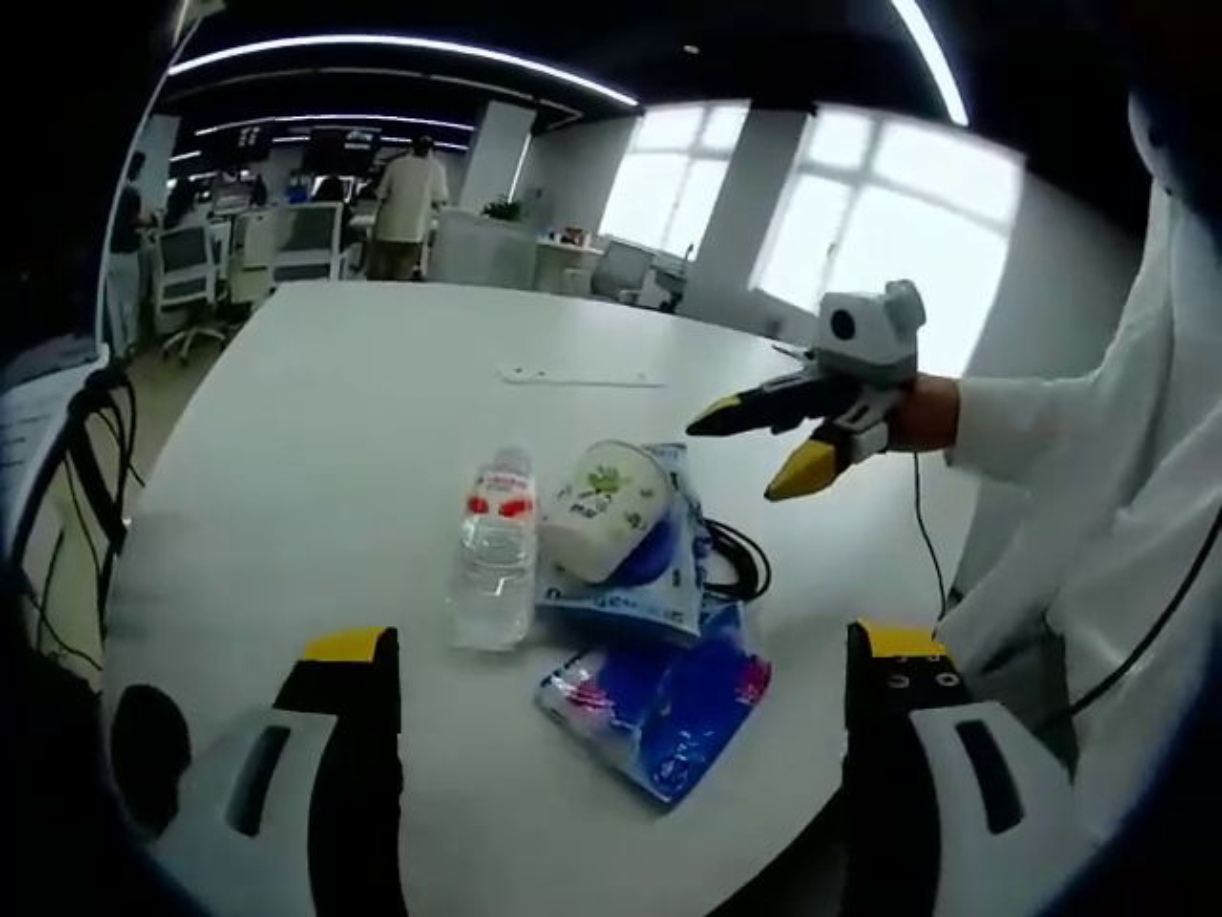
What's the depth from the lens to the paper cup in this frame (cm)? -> 25.3
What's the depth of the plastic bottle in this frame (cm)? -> 21.0
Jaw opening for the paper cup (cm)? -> 6.1
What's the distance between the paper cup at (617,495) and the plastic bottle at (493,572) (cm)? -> 9.0
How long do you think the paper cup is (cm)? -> 9.3
